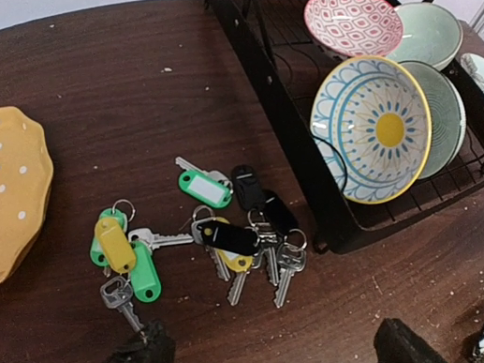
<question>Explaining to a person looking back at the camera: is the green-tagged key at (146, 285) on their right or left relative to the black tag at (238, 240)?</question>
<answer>right</answer>
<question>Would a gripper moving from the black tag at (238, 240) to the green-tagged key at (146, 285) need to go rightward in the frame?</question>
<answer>no</answer>
